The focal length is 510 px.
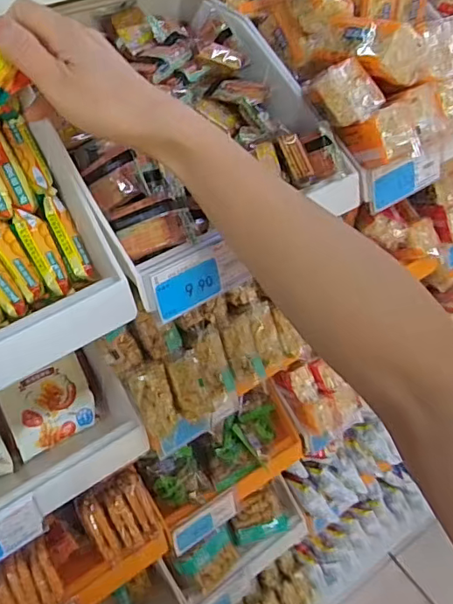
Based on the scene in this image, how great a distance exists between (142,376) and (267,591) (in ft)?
2.01

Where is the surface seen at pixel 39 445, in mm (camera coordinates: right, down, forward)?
(-186, 140, 491)

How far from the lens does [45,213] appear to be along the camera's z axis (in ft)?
1.18

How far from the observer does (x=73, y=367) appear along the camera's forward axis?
1.720 ft

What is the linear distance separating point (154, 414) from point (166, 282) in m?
0.16

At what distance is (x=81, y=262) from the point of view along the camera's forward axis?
355 millimetres

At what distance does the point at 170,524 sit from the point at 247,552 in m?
0.21

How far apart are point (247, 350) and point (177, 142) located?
263 millimetres

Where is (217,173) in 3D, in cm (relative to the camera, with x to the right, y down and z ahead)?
(-0.7, -7.5, 28.9)

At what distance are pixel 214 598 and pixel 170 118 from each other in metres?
0.71

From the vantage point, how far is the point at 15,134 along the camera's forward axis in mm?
357

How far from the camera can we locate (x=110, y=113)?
27.9 cm

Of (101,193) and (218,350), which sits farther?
(218,350)

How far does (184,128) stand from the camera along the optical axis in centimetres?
28.1

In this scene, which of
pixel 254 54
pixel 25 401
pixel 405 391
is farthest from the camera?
pixel 25 401

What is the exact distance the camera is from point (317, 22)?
42.9cm

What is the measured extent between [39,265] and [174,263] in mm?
98

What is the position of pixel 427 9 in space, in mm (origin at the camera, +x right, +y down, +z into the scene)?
(195, -294, 521)

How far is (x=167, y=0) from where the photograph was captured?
1.562 ft

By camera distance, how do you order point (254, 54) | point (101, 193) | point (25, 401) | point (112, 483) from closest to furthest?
point (101, 193) < point (254, 54) < point (25, 401) < point (112, 483)

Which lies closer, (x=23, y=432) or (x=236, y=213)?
(x=236, y=213)

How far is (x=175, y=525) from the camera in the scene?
627mm

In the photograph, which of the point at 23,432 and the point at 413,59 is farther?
the point at 23,432
